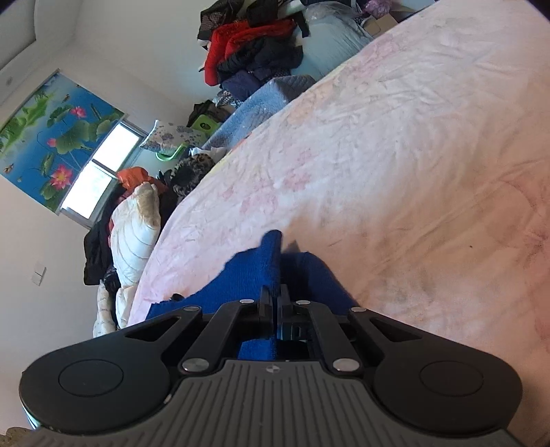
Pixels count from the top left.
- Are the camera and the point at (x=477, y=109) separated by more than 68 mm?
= yes
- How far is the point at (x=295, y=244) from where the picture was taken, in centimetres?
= 22.2
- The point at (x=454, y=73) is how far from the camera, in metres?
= 0.149
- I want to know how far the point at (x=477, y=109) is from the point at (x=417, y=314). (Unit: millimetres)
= 149
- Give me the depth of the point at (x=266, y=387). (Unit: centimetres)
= 5.0
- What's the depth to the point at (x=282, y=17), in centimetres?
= 114.1
